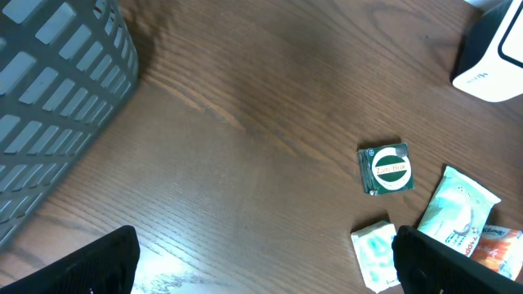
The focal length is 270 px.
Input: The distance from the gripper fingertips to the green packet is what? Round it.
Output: 30 centimetres
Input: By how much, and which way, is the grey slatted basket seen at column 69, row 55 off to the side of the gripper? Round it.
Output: Left by 13 centimetres
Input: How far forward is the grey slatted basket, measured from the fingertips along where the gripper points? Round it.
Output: 12 centimetres
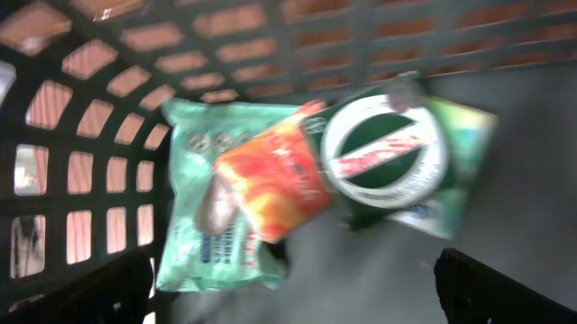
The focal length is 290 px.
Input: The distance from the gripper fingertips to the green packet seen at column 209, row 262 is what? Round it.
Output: 10 centimetres
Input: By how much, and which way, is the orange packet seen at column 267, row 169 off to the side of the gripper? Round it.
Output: Left by 1 centimetre
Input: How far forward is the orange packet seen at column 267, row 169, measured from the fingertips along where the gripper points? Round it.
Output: 7 centimetres
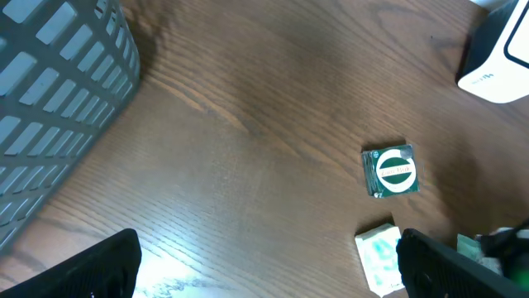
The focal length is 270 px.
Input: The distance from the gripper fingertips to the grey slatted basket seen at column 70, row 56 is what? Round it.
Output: 18 centimetres
